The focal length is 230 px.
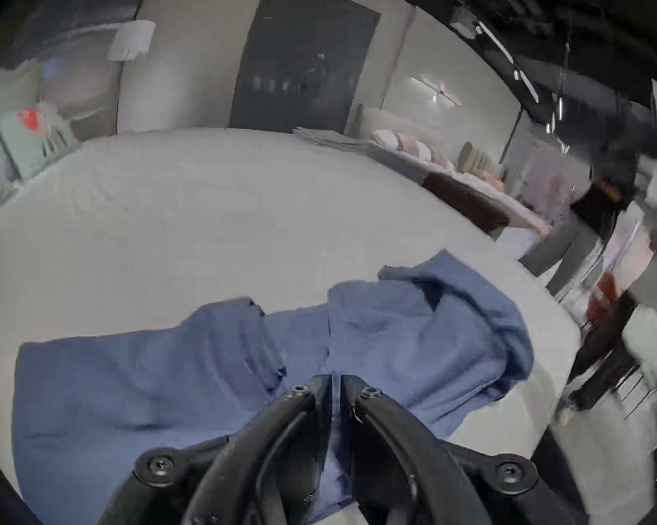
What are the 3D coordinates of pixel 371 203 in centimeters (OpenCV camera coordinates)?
(8.9, -12.5, 46.8)

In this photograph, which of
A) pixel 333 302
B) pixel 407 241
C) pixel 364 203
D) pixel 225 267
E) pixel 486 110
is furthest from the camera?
pixel 486 110

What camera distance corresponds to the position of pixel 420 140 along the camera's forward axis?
9.633ft

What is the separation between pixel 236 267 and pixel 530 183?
767.8 cm

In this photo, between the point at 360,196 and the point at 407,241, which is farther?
the point at 360,196

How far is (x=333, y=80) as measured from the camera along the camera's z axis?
2287mm

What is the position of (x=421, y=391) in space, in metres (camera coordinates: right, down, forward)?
(0.060, 0.083, 0.126)

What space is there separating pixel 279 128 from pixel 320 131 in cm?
169.0

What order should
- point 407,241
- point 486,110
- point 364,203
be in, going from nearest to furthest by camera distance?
point 407,241 → point 364,203 → point 486,110

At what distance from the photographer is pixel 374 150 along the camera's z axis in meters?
2.470

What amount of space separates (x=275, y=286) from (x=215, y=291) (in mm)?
55

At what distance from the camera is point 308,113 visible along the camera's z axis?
8.159ft

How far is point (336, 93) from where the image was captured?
2415 millimetres

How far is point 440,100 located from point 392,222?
12.704 ft

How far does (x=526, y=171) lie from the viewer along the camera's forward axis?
4.531 metres

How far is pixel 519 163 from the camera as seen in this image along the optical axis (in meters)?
4.306

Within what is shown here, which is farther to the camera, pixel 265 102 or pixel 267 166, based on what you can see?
pixel 265 102

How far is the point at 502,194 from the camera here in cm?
353.8

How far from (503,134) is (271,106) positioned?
483.3 cm

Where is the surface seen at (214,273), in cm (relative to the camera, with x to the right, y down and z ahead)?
(-10.8, 0.9, 20.1)

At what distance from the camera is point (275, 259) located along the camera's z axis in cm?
24.0

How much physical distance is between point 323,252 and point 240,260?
0.095 metres

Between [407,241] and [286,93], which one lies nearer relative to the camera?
[407,241]
